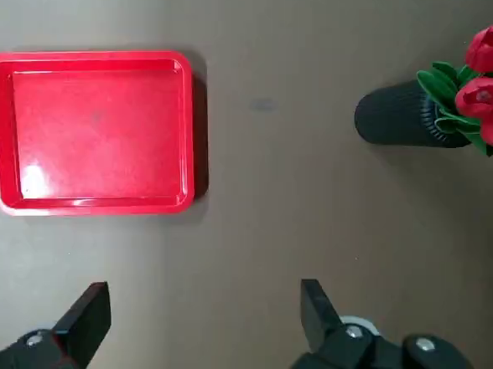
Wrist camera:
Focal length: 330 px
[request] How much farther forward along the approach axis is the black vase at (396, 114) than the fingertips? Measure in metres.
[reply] 0.291 metres forward.
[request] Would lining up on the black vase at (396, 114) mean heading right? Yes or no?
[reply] yes
